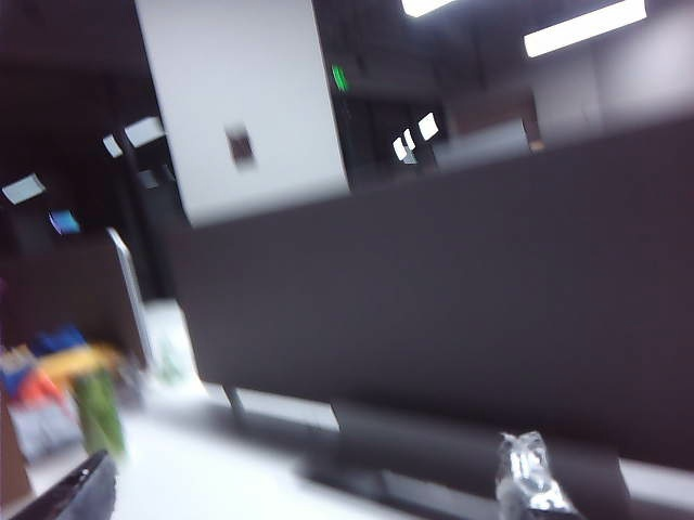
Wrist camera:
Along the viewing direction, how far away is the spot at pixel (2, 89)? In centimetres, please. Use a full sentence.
Relative to the camera, the spot at pixel (2, 89) sits at a depth of 368.8 centimetres.
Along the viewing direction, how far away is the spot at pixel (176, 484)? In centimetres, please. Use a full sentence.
Relative to the camera, the spot at pixel (176, 484) sits at a depth of 66.0 centimetres.
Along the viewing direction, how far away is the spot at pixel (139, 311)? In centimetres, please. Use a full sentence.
Relative to the camera, the spot at pixel (139, 311) sits at a depth of 106.2 centimetres.
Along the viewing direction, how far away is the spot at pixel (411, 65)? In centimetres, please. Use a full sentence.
Relative to the camera, the spot at pixel (411, 65) sits at a depth of 489.6 centimetres.
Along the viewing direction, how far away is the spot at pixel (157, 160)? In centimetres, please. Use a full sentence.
Relative to the camera, the spot at pixel (157, 160) sits at a depth of 379.3 centimetres.
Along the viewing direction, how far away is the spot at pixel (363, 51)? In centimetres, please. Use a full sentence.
Relative to the camera, the spot at pixel (363, 51) sits at a depth of 471.6 centimetres.
